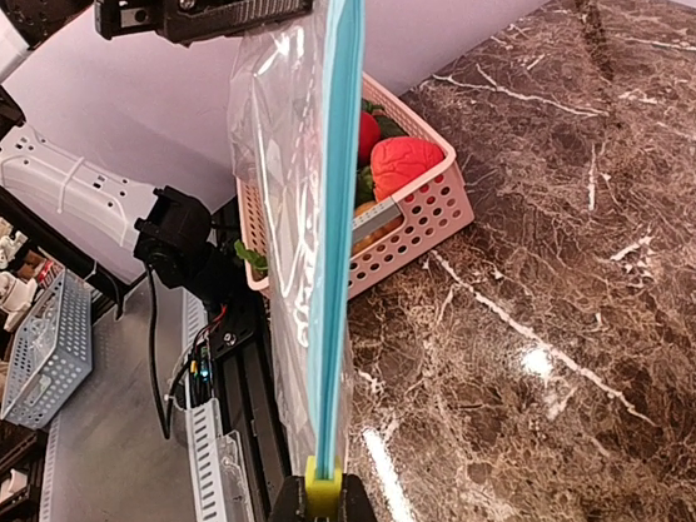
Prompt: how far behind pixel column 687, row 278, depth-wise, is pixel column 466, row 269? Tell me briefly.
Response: Roughly 11.6cm farther from the camera.

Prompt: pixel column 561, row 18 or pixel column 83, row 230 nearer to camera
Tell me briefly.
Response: Pixel column 561, row 18 is closer to the camera.

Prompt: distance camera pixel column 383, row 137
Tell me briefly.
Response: The camera is 47.3cm from pixel column 383, row 137.

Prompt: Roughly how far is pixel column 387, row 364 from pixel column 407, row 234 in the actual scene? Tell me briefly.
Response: roughly 11.3cm

